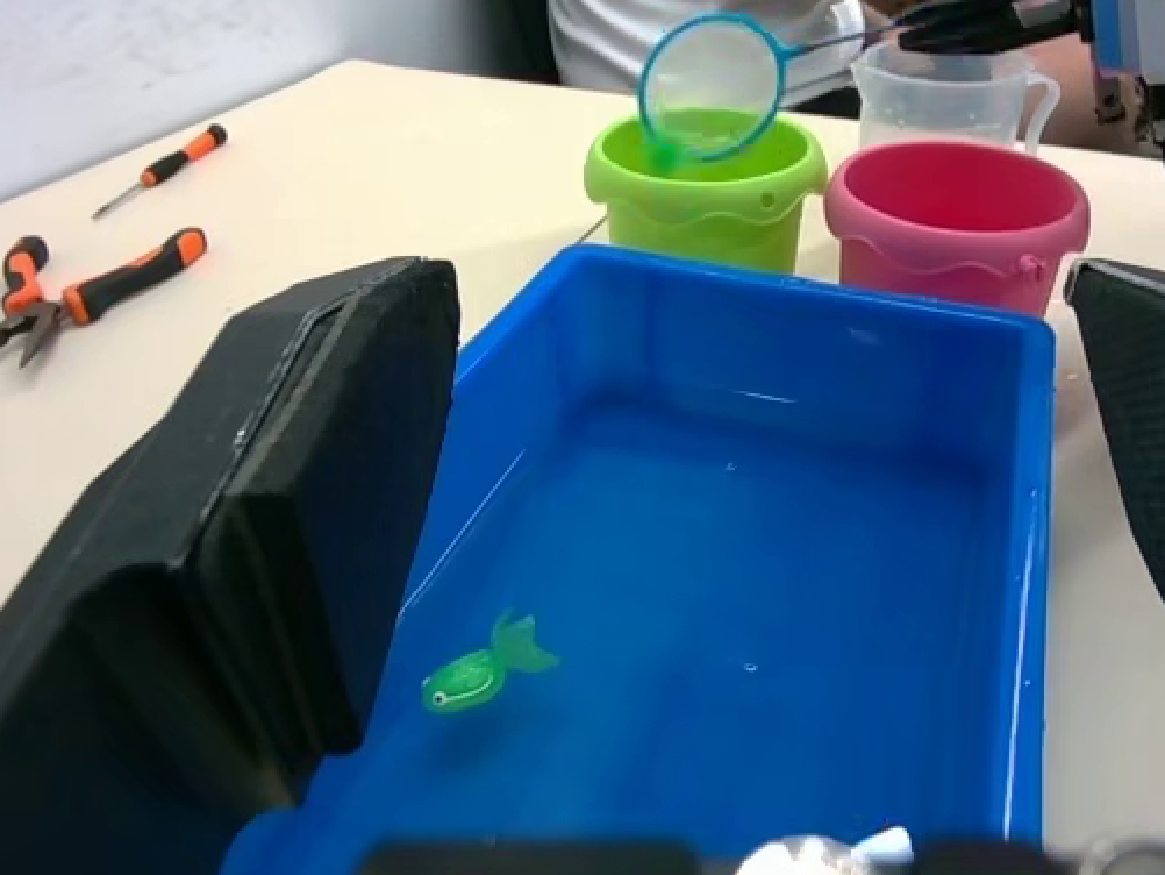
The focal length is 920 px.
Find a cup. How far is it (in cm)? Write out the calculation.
Position in the image: (726, 212)
Endpoints: (587, 165), (804, 198)
Size in pixels = sqrt((804 - 587)^2 + (198 - 165)^2) = 219 px
Physical size ≈ 9.8 cm
Depth = focal length * physical size / size in pixels = 920 * 9.8 / 219 = 41.2 cm
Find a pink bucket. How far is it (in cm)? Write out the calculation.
Position in the image: (968, 243)
Endpoints: (825, 200), (1085, 242)
Size in pixels = sqrt((1085 - 825)^2 + (242 - 200)^2) = 263 px
Physical size ≈ 10.6 cm
Depth = focal length * physical size / size in pixels = 920 * 10.6 / 263 = 37.1 cm
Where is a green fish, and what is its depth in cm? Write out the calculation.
Position in the image: (473, 680)
Endpoints: (424, 696), (532, 637)
Size in pixels = sqrt((532 - 424)^2 + (696 - 637)^2) = 123 px
Physical size ≈ 3.8 cm
Depth = focal length * physical size / size in pixels = 920 * 3.8 / 123 = 28.4 cm
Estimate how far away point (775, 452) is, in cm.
37.1
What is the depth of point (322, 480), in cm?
6.3
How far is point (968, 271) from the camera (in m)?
0.36
